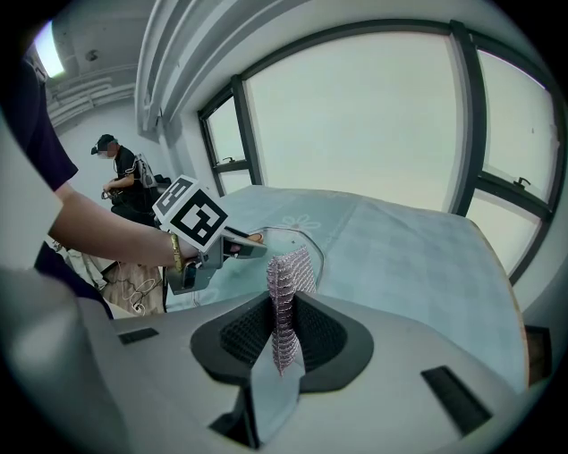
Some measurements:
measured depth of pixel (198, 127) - 58.2 inches.
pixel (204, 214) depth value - 5.7 inches.
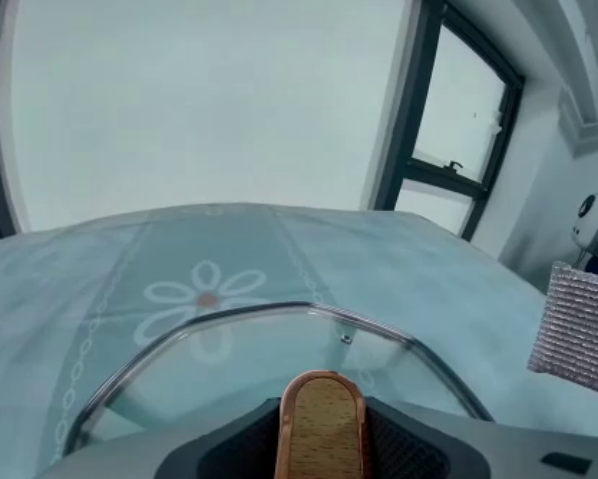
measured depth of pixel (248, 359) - 6.3 inches.
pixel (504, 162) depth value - 43.4 inches.
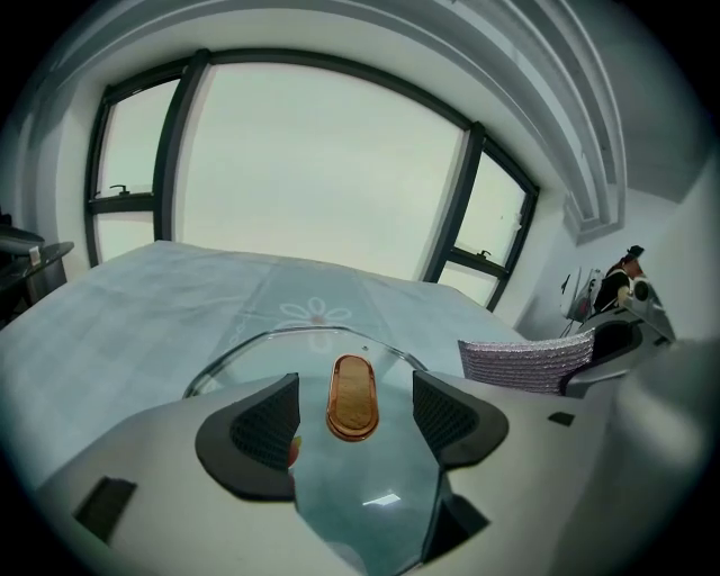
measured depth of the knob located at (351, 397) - 4.3 inches.
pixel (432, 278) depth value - 42.3 inches.
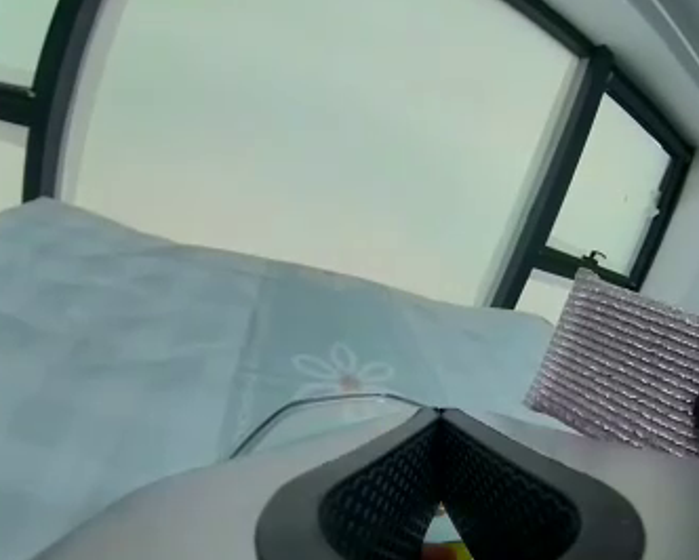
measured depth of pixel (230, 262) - 25.9 inches.
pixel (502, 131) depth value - 38.9 inches.
